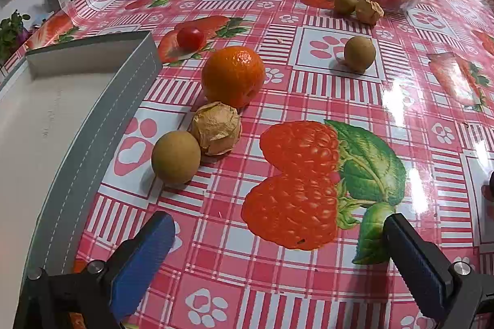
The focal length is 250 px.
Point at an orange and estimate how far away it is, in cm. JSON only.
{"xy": [233, 74], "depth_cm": 13.0}
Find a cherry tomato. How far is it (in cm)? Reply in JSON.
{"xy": [190, 38], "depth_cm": 18.8}
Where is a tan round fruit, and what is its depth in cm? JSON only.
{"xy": [177, 151], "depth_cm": 11.1}
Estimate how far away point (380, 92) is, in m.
0.17
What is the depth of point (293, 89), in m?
0.17
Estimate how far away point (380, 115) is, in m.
0.15
